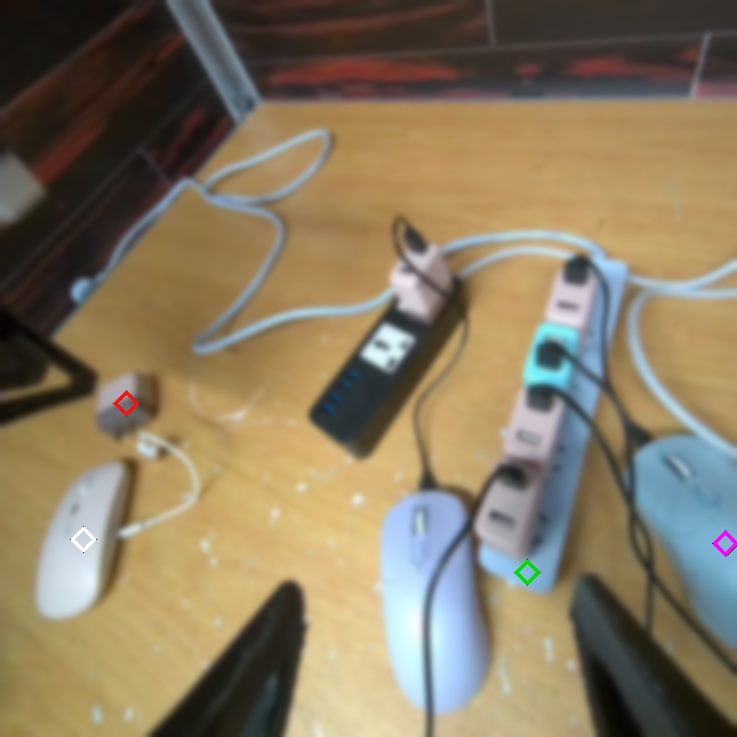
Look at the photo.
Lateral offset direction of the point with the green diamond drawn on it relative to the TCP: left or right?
right
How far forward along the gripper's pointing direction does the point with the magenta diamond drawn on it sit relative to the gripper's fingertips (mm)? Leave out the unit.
89
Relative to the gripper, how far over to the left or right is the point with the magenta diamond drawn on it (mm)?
145 to the right
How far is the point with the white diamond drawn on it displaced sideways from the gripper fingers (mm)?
273 to the left
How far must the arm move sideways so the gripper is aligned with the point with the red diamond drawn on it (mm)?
280 to the left
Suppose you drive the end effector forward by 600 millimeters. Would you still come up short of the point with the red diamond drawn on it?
No.
